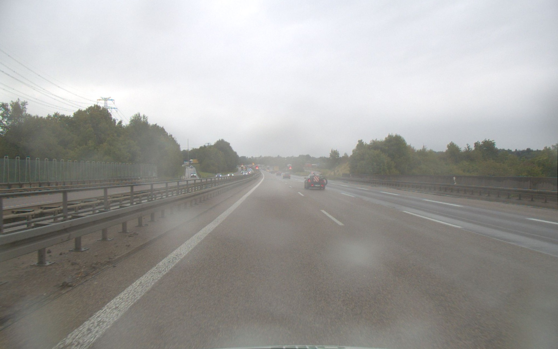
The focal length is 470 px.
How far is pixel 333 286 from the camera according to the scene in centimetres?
658

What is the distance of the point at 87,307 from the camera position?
18.1ft

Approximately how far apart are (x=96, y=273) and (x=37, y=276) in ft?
2.58

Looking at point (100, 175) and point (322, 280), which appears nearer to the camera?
point (322, 280)

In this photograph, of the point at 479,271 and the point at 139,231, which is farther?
the point at 139,231

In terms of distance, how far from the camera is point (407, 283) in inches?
269

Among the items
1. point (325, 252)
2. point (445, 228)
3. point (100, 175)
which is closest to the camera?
point (325, 252)

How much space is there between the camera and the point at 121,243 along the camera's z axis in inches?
388

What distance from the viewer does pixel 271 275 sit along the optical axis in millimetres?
7341

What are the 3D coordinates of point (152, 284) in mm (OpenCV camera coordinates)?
(-1854, 1517, 6642)

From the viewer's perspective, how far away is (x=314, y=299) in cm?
598

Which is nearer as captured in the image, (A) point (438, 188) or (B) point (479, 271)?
(B) point (479, 271)

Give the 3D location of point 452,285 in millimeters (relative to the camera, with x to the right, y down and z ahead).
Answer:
(2450, 1569, 6815)

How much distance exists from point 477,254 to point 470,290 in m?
3.40

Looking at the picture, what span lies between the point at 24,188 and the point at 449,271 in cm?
4880

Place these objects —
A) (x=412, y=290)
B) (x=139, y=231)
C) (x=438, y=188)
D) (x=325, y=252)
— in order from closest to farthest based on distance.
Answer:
(x=412, y=290) < (x=325, y=252) < (x=139, y=231) < (x=438, y=188)

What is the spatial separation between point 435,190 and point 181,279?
3894 centimetres

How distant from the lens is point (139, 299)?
5.87 m

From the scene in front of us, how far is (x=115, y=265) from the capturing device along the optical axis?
7.77 metres

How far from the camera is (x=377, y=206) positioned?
2383cm

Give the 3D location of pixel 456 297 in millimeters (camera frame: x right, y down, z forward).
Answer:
(2241, 1553, 6081)

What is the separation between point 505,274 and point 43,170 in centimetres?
5315

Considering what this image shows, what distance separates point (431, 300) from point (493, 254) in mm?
4278
